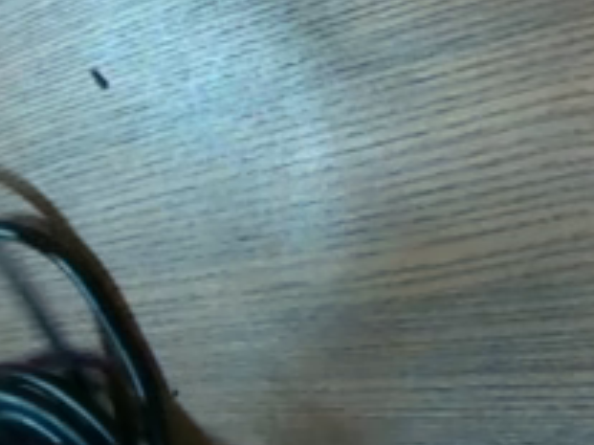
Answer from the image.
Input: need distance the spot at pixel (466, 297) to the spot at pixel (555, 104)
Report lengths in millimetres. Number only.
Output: 48
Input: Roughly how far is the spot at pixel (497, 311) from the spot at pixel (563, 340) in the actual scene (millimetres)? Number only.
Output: 15
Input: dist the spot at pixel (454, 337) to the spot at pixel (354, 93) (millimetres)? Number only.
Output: 60
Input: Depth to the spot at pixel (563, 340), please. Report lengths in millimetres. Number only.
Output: 200
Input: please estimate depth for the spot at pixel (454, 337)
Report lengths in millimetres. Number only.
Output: 214
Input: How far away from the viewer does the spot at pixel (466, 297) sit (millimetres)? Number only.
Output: 210
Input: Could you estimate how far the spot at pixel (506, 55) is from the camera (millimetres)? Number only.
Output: 192
